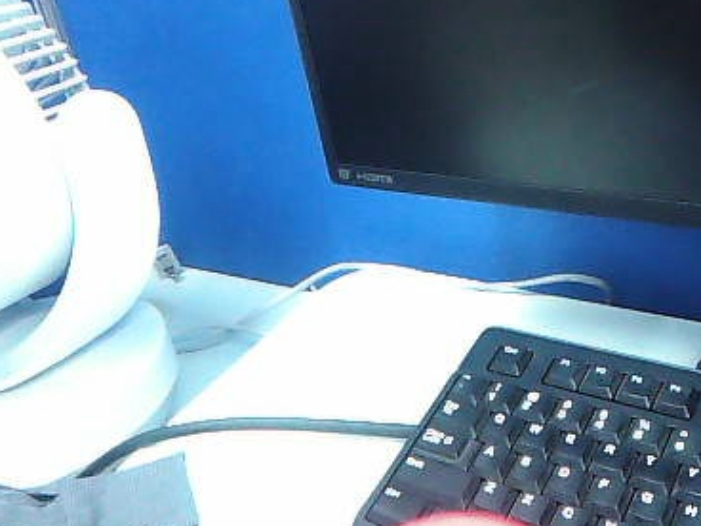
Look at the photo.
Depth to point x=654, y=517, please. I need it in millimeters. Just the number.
348
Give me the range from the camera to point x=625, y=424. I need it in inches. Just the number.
15.4
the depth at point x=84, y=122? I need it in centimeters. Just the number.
48.9
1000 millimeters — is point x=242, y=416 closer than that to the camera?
Yes.
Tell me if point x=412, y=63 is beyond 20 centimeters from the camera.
Yes.
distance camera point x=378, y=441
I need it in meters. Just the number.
0.466
